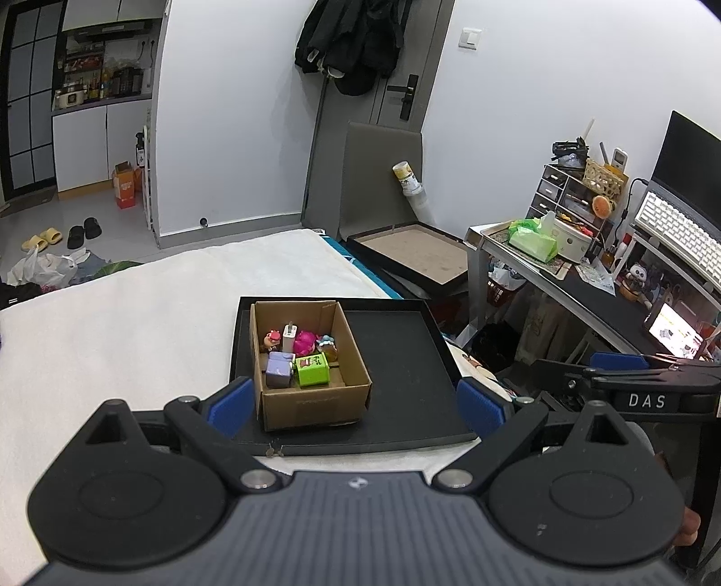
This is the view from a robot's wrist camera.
(1) Where in the image can you see a cardboard box?
Solution: (316, 406)
(2) Okay, point (142, 268) versus point (415, 382): which one's closer to the camera?
Solution: point (415, 382)
(3) green cube visible? (Y/N)
Solution: Y
(4) Guess how far the lilac cube located at (280, 370) is from the lens.
Solution: 51.1 centimeters
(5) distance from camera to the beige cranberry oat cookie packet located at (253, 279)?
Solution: I don't see the beige cranberry oat cookie packet anywhere in the frame.
(6) How far does the camera sit from point (418, 270)?
Solution: 98.6 centimeters
